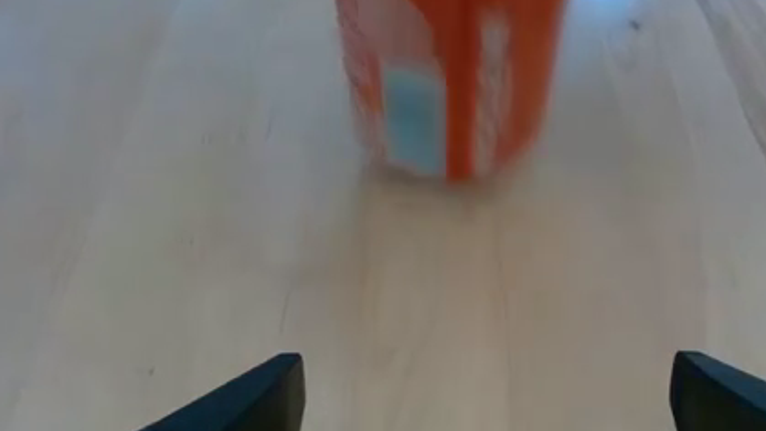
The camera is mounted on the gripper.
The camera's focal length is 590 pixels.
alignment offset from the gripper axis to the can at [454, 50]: 0.002 metres left; 0.058 metres up
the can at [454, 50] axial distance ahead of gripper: 0.073 metres
